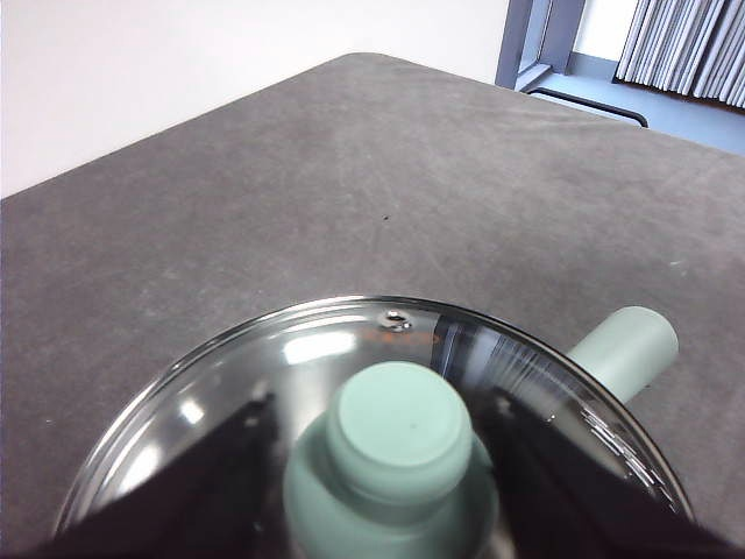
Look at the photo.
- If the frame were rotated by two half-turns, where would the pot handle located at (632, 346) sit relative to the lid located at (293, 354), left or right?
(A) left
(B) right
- B
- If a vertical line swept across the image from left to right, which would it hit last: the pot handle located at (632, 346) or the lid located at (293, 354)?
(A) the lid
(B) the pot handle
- B
